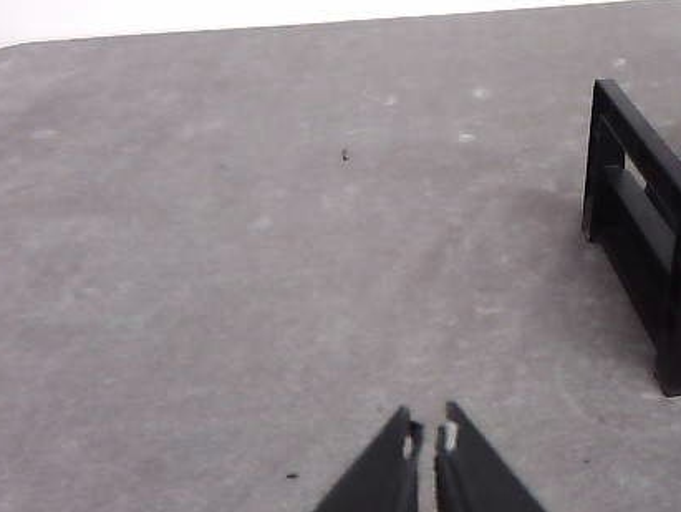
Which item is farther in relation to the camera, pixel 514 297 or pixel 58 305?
pixel 58 305

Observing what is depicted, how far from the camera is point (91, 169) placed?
1.614 ft

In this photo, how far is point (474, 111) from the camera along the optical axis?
1.656ft

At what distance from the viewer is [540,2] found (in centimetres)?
68.5

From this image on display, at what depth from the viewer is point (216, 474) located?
0.270 meters

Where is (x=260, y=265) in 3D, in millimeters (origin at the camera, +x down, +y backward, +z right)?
(5, -377, -39)

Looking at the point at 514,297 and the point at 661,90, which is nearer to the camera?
the point at 514,297

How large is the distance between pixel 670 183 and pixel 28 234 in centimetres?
33.4

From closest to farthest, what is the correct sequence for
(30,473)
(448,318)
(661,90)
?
(30,473)
(448,318)
(661,90)

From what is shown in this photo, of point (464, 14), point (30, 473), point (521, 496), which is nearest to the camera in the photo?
point (521, 496)

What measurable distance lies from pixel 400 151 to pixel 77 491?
272 mm

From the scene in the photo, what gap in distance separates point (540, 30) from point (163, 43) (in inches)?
13.27

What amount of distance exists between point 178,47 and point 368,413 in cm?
49.5

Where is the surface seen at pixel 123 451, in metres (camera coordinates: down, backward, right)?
(0.071, -0.286, -0.078)

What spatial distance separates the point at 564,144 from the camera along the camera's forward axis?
449 mm

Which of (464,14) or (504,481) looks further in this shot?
(464,14)

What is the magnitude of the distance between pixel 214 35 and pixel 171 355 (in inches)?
17.77

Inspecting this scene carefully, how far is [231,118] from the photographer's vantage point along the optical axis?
21.18 inches

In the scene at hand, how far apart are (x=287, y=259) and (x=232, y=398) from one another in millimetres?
96

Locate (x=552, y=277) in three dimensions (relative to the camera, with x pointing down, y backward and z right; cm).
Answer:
(1.0, -33.9, 9.8)

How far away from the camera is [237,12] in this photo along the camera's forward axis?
71.2cm

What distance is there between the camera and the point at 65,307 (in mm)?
368

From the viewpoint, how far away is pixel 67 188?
47.2 centimetres
